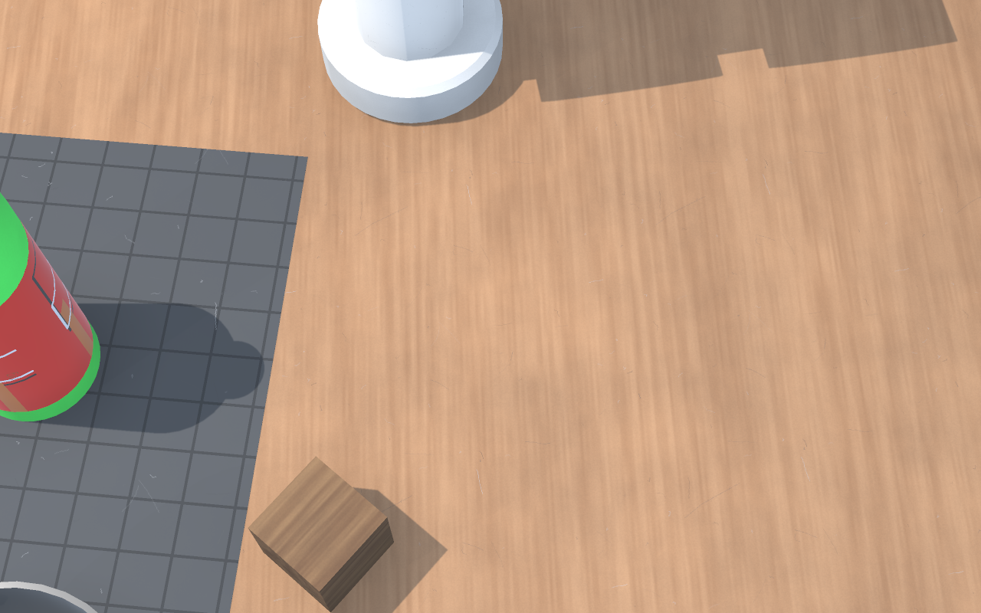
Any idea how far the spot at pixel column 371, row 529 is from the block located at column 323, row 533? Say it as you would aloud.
Two centimetres
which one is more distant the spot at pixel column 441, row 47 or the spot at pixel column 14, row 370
The spot at pixel column 441, row 47
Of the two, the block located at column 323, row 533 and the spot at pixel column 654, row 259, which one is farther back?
The spot at pixel column 654, row 259
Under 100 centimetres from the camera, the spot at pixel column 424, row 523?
Yes
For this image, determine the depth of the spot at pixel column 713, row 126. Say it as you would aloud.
Eighty-one centimetres
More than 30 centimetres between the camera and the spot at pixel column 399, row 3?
Yes
